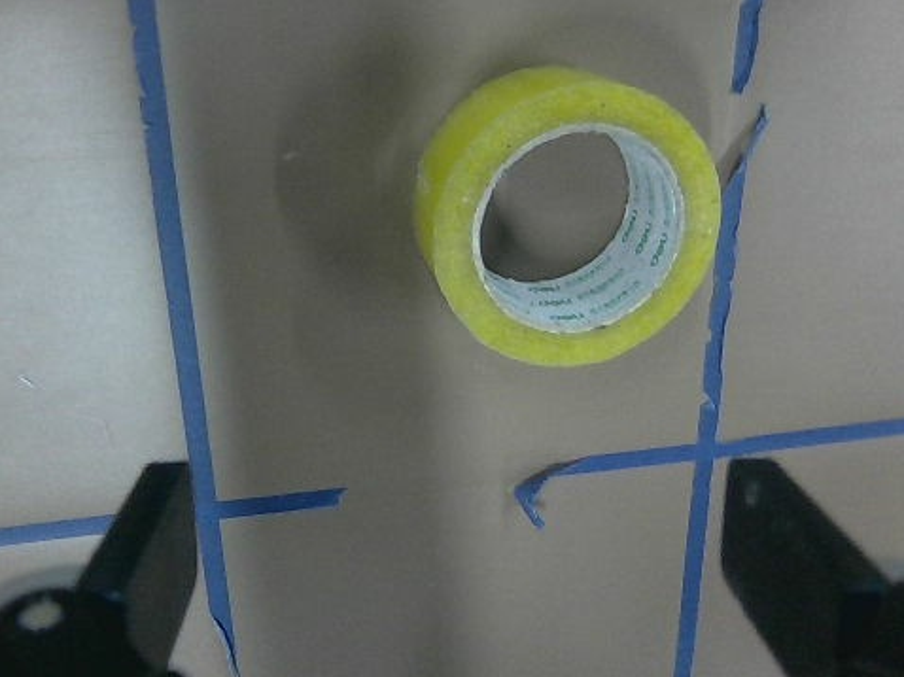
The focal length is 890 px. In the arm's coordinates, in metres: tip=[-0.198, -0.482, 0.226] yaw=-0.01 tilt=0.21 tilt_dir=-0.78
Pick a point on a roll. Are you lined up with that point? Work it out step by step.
Roll: at (581, 316)
Where the gripper would land: (353, 183)
Gap right in the image: about 0.085 m
Gap up in the image: about -0.049 m
Image right, in the arm's axes = (cos(yaw), sin(yaw)) = (cos(-0.01), sin(-0.01)) = (1.000, -0.010)
Image up, in the arm's axes = (-sin(yaw), cos(yaw)) = (0.010, 1.000)
Move = gap right * image right + gap up * image up = 0.085 * (1.000, -0.010) + (-0.049) * (0.010, 1.000) = (0.085, -0.050) m
New position = tip + move = (-0.198, -0.482) + (0.085, -0.050) = (-0.113, -0.532) m
Distance to move = sqrt(0.085^2 + (-0.050)^2) = 0.099 m
Lined up (within 0.02 m)? 0.099 >= 0.02, so no
